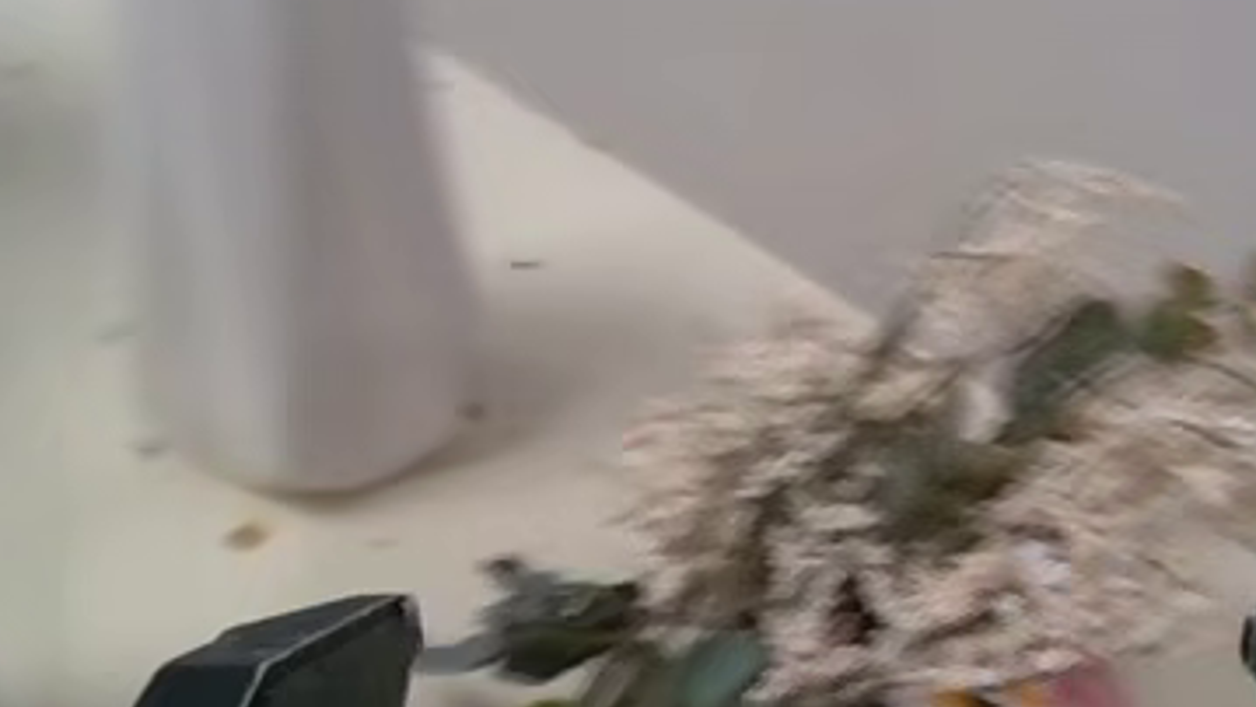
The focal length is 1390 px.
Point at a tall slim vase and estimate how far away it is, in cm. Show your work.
Position in the image: (309, 302)
Endpoints: (122, 121), (417, 84)
Apparent size = sqrt((417 - 122)^2 + (121 - 84)^2) = 297 px
Real size: about 5.7 cm
Depth = focal length * real size / apparent size = 1390 * 5.7 / 297 = 26.7 cm
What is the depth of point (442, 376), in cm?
31.5
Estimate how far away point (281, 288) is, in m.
0.283
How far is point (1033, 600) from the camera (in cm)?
23.7
